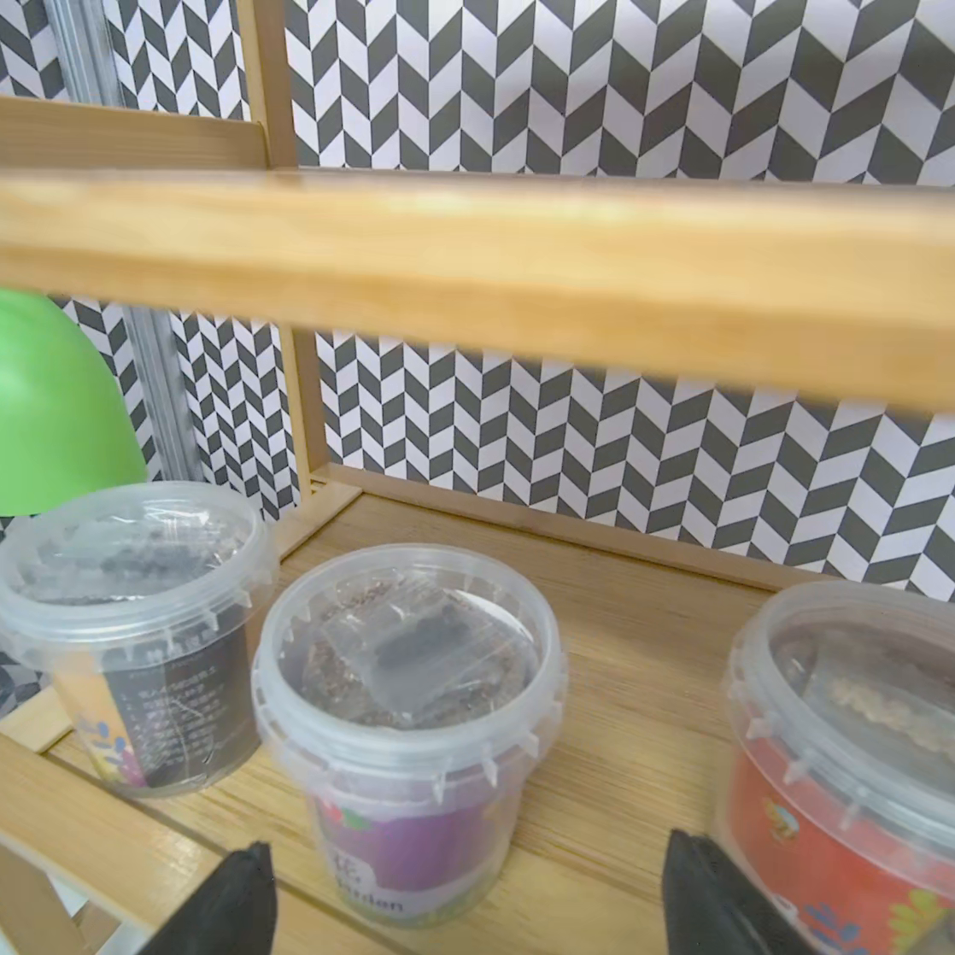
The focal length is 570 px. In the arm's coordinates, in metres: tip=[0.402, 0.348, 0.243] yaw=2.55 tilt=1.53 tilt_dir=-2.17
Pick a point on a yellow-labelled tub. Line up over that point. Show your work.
Yellow-labelled tub: pixel (139, 641)
Going straight down, the gripper lands at: (439, 864)
Offset right in the picture ≈ -0.070 m
Offset up in the picture ≈ 0.047 m
Picture right, in the arm's axes = (cos(yaw), sin(yaw)) = (cos(2.55), sin(2.55)) = (-0.830, 0.558)
Picture up, in the arm's axes = (-sin(yaw), cos(yaw)) = (-0.558, -0.830)
Move = offset right * picture right + offset up * picture up = -0.070 * (-0.830, 0.558) + 0.047 * (-0.558, -0.830) = (0.032, -0.078) m
Target = tip + move = (0.402, 0.348) + (0.032, -0.078) = (0.434, 0.270) m
Distance to move = sqrt(0.032^2 + (-0.078)^2) = 0.084 m
Lined up before the move (within 0.02 m)? 0.084 >= 0.02, so no
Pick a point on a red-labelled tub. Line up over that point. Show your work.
Red-labelled tub: pixel (929, 762)
Going straight down, the gripper lands at: (439, 864)
Offset right in the picture ≈ 0.092 m
Offset up in the picture ≈ 0.017 m
Picture right, in the arm's axes = (cos(yaw), sin(yaw)) = (cos(2.55), sin(2.55)) = (-0.830, 0.558)
Picture up, in the arm's axes = (-sin(yaw), cos(yaw)) = (-0.558, -0.830)
Move = offset right * picture right + offset up * picture up = 0.092 * (-0.830, 0.558) + 0.017 * (-0.558, -0.830) = (-0.086, 0.037) m
Target = tip + move = (0.402, 0.348) + (-0.086, 0.037) = (0.316, 0.385) m
Distance to move = sqrt((-0.086)^2 + 0.037^2) = 0.094 m
Lined up before the move (within 0.02 m)? 0.094 >= 0.02, so no
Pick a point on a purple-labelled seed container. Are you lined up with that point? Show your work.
Purple-labelled seed container: pixel (404, 710)
Going straight down, the gripper lands at: (439, 864)
Offset right in the picture ≈ -0.007 m
Offset up in the picture ≈ 0.029 m
Picture right, in the arm's axes = (cos(yaw), sin(yaw)) = (cos(2.55), sin(2.55)) = (-0.830, 0.558)
Picture up, in the arm's axes = (-sin(yaw), cos(yaw)) = (-0.558, -0.830)
Move = offset right * picture right + offset up * picture up = -0.007 * (-0.830, 0.558) + 0.029 * (-0.558, -0.830) = (-0.010, -0.028) m
Target = tip + move = (0.402, 0.348) + (-0.010, -0.028) = (0.392, 0.320) m
Distance to move = sqrt((-0.010)^2 + (-0.028)^2) = 0.030 m
Lined up (within 0.02 m)? 0.030 >= 0.02, so no
